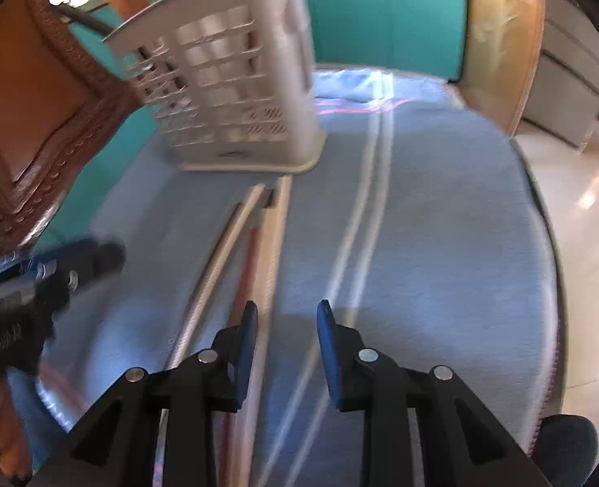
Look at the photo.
As seen in the photo, which lies farther from the camera: the point at x=156, y=277 or the point at x=420, y=309?
Answer:
The point at x=156, y=277
What distance is the point at x=228, y=178 from the camera at in inches?
Answer:
7.8in
Is the point at x=131, y=381 nearer to the point the photo was taken from than the point at x=237, y=300?
Answer:
Yes
8.9in: is the blue cloth seen at x=435, y=246 farther than that from the camera?
Answer:
No
